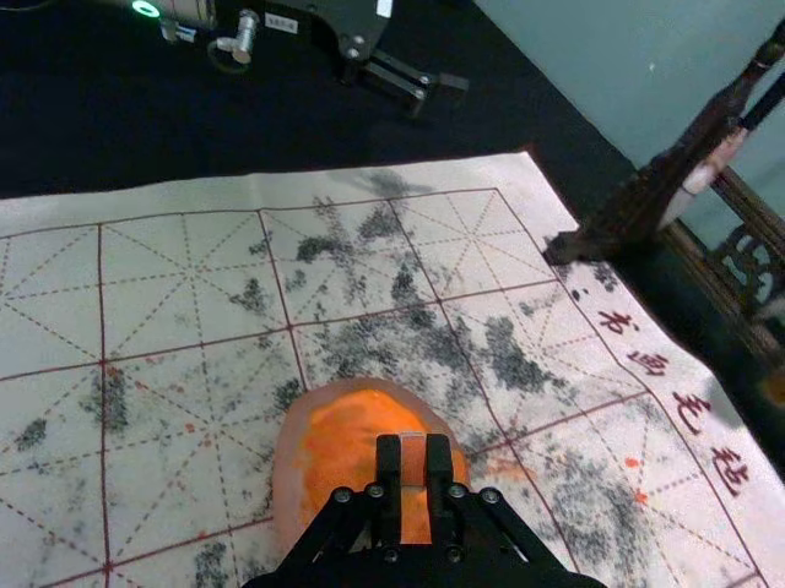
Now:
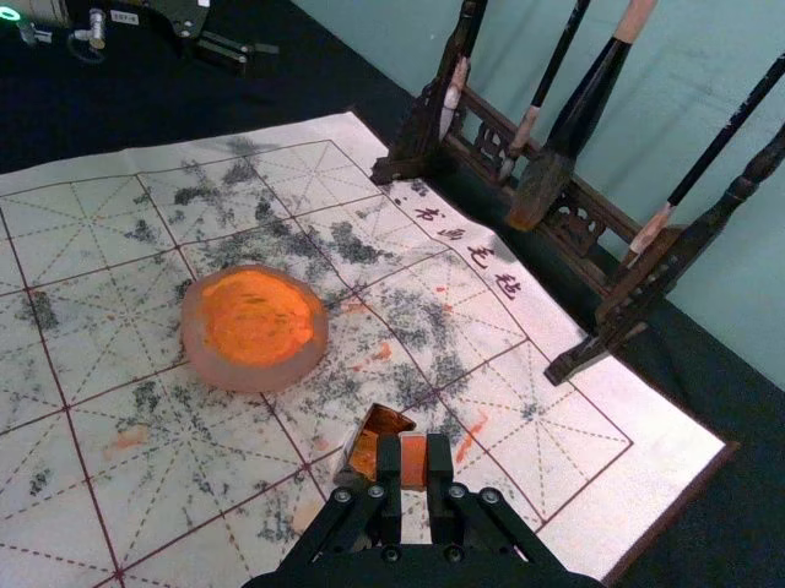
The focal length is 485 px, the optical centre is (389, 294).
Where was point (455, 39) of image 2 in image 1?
[731, 97]
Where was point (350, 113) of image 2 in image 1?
[525, 154]
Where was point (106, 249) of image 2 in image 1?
[204, 316]
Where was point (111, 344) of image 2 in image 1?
[182, 472]
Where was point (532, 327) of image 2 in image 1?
[764, 553]
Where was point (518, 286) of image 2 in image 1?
[744, 472]
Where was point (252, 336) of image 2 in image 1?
hidden
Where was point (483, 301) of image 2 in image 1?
[693, 494]
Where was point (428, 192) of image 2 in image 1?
[617, 286]
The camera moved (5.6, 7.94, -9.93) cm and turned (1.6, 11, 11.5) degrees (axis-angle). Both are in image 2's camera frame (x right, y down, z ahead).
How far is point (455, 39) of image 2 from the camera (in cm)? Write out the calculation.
Match in image 1: (731, 97)
Lens distortion: small
Without the rotation = (731, 97) rotated by (-1.6, -11, -11.5) degrees = (566, 82)
Disparity in x = 566 − 455 = 111 px
Pixels from centre = 566 − 389 = 177 px
Depth = (focal length × move right − pixels from centre × move ahead) ÷ disparity = (485 × 5.6 − 177 × (-9.93)) ÷ 111 = (2716 − (-1757.61)) ÷ 111 = 4473.61 ÷ 111 = 40.3 cm
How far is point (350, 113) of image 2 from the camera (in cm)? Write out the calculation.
Match in image 1: (525, 154)
Lens distortion: small
Without the rotation = (525, 154) rotated by (-1.6, -11, -11.5) degrees = (401, 158)
Disparity in x = 401 − 350 = 51 px
Pixels from centre = 401 − 389 = 12 px
Depth = (focal length × move right − pixels from centre × move ahead) ÷ disparity = (485 × 5.6 − 12 × (-9.93)) ÷ 51 = (2716 − (-119.16)) ÷ 51 = 2835.16 ÷ 51 = 55.6 cm
